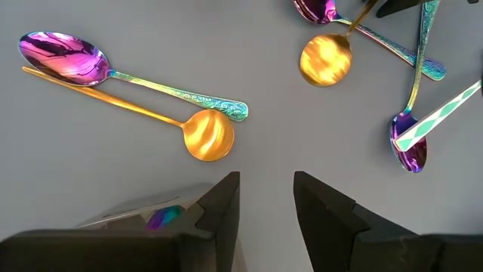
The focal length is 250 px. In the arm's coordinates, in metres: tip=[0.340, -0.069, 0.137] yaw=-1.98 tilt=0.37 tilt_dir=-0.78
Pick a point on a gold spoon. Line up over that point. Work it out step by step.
Gold spoon: at (208, 131)
Spot straight below the gripper: (234, 156)
Gap right in the image ≈ -0.027 m
Gap up in the image ≈ 0.024 m
Image right, in the arm's axes = (cos(yaw), sin(yaw)) = (cos(-1.98), sin(-1.98)) = (-0.398, -0.917)
Image up, in the arm's axes = (-sin(yaw), cos(yaw)) = (0.917, -0.398)
Move = gap right × image right + gap up × image up = -0.027 × (-0.398, -0.917) + 0.024 × (0.917, -0.398) = (0.033, 0.015) m
Target = tip + move = (0.340, -0.069) + (0.033, 0.015) = (0.373, -0.054) m
Length of the move = √(0.033² + 0.015²) = 0.036 m
Lined up already (within 0.02 m)? 0.036 ≥ 0.02, so no
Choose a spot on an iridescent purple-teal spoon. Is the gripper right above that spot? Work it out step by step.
Iridescent purple-teal spoon: at (411, 158)
Spot straight below the gripper: (234, 156)
Gap right in the image ≈ 0.180 m
Gap up in the image ≈ -0.002 m
Image right, in the arm's axes = (cos(yaw), sin(yaw)) = (cos(-1.98), sin(-1.98)) = (-0.398, -0.917)
Image up, in the arm's axes = (-sin(yaw), cos(yaw)) = (0.917, -0.398)
Move = gap right × image right + gap up × image up = 0.180 × (-0.398, -0.917) + (-0.002) × (0.917, -0.398) = (-0.073, -0.164) m
Target = tip + move = (0.340, -0.069) + (-0.073, -0.164) = (0.267, -0.233) m
Length of the move = √((-0.073)² + (-0.164)²) = 0.180 m
Lined up (within 0.02 m)? 0.180 ≥ 0.02, so no
